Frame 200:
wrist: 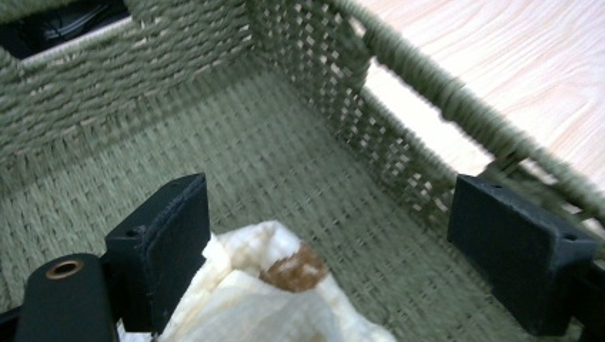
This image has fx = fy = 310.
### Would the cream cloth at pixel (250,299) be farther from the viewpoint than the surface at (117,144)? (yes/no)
no

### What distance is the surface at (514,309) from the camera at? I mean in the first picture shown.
The surface at (514,309) has a depth from the camera of 73 millimetres.

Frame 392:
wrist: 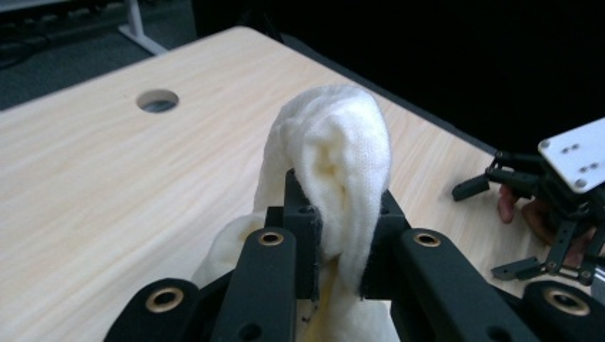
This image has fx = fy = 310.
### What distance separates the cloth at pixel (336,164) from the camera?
The cloth at pixel (336,164) appears at a camera distance of 83 millimetres.

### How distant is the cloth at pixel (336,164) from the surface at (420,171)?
A straight line from the surface at (420,171) to the cloth at pixel (336,164) would be 336 millimetres long.

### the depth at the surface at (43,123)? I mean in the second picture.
The z-distance from the camera to the surface at (43,123) is 332 millimetres.

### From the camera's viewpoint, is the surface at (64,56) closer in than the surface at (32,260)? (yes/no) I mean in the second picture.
no

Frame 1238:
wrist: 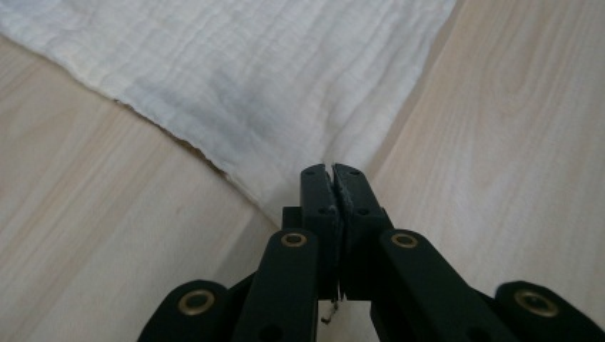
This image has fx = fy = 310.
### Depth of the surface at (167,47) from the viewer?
The surface at (167,47) has a depth from the camera of 148 millimetres.

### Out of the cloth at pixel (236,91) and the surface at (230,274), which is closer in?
Of the two, the cloth at pixel (236,91) and the surface at (230,274), the one nearest the camera is the surface at (230,274).

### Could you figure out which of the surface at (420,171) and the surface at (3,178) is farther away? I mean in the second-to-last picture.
Between the surface at (3,178) and the surface at (420,171), the one that lies farther from the camera is the surface at (420,171).

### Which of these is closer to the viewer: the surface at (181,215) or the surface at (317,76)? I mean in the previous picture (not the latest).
Of the two, the surface at (181,215) and the surface at (317,76), the one nearest the camera is the surface at (181,215).

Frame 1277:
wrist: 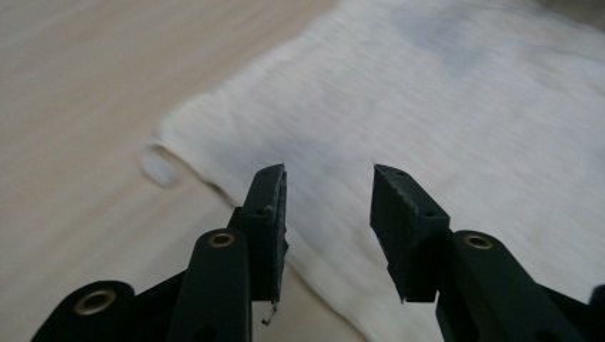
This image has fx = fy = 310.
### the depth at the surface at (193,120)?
The depth at the surface at (193,120) is 180 millimetres.

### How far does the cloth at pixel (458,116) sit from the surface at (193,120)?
The distance from the surface at (193,120) to the cloth at pixel (458,116) is 161 millimetres.

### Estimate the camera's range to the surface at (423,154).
Relative to the camera, the surface at (423,154) sits at a depth of 177 millimetres.

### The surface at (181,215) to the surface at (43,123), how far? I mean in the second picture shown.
The vector from the surface at (181,215) to the surface at (43,123) has a length of 197 millimetres.

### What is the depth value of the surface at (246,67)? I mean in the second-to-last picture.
The camera is separated from the surface at (246,67) by 145 millimetres.

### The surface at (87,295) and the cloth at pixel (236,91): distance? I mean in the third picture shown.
The 3D distance between the surface at (87,295) and the cloth at pixel (236,91) comes to 99 millimetres.

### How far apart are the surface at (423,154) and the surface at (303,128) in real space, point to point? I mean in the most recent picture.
Going straight from the surface at (423,154) to the surface at (303,128) covers 70 millimetres.

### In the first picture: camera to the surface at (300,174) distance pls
The estimated depth of the surface at (300,174) from the camera is 240 millimetres.

